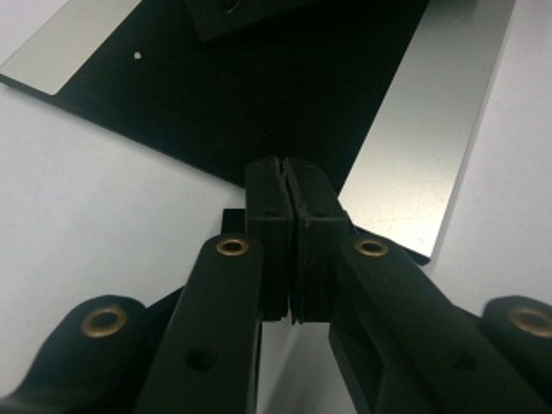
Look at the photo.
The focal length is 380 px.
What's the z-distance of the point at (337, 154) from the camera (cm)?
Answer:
approx. 12.0 centimeters
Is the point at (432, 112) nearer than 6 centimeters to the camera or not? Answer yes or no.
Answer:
no
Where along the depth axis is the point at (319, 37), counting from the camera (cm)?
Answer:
approx. 14.0 centimeters
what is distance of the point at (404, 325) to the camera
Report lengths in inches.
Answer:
approx. 2.2 inches
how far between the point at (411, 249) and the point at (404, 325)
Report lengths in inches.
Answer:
approx. 2.2 inches
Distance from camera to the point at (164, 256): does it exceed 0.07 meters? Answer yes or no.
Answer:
yes
